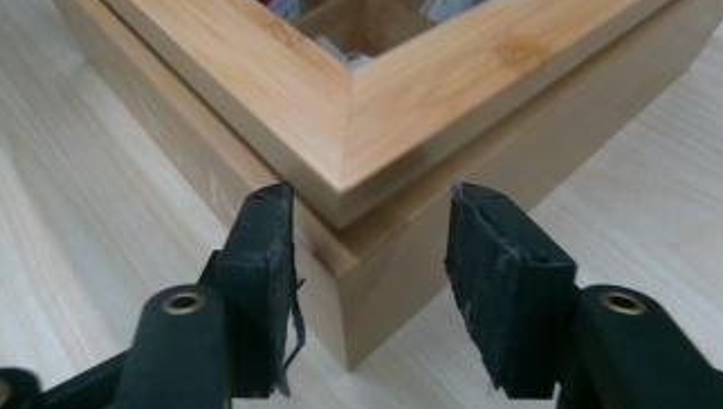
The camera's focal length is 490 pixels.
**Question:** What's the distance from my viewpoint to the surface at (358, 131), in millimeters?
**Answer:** I'd estimate 88 mm.

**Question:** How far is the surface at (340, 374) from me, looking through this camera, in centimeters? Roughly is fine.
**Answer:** 17 cm, roughly.

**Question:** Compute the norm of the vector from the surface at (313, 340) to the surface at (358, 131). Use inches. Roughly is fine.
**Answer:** Best guess: 4 in.

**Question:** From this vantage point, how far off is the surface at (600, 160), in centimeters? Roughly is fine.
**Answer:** Roughly 22 cm.

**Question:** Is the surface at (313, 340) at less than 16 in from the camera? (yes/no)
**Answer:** Yes.

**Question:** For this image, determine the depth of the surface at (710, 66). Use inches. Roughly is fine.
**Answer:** Somewhere near 10 in.

